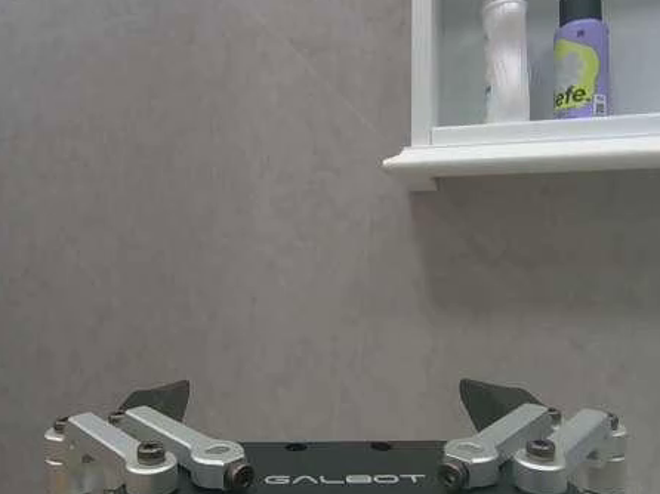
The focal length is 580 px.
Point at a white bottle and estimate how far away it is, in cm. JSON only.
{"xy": [503, 48], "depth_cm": 50.8}
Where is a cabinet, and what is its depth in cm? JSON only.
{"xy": [560, 156], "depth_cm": 45.2}
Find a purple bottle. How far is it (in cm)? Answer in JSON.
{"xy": [580, 53], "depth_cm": 49.2}
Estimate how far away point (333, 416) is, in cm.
62.9
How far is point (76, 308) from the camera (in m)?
0.748
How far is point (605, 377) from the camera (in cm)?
53.7
